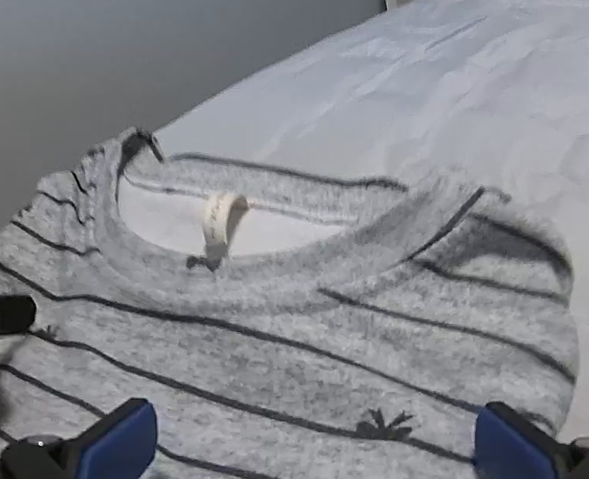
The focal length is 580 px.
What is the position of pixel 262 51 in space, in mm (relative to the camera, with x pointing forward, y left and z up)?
(1755, 104, 589)

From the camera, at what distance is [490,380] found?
0.186 meters

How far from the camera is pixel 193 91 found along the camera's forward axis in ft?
5.332

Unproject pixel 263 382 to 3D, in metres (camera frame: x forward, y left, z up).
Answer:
(0.202, 0.011, -0.051)

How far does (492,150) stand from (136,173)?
29.6 cm

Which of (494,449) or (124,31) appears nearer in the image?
(494,449)

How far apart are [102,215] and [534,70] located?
0.506 meters

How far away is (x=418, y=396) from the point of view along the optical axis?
7.24 inches

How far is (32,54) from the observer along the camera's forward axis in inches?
49.25

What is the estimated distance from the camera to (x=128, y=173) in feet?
1.082

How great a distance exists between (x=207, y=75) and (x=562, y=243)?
154.1 cm

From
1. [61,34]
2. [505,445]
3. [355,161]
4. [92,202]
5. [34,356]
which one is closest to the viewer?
[505,445]

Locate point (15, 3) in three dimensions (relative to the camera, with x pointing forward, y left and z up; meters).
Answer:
(1.176, 0.661, 0.560)

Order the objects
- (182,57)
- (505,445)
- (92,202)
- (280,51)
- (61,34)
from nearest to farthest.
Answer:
1. (505,445)
2. (92,202)
3. (61,34)
4. (182,57)
5. (280,51)

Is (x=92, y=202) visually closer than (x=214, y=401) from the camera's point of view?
No

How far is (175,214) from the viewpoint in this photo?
274 millimetres

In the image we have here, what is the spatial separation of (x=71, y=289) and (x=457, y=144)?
0.345m

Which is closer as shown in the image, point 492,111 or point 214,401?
point 214,401

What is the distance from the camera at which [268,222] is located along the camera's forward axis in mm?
251

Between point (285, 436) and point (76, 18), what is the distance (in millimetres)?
1389

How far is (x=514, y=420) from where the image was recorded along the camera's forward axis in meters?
0.108

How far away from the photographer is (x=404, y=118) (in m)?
0.551

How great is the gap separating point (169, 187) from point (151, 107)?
1336mm
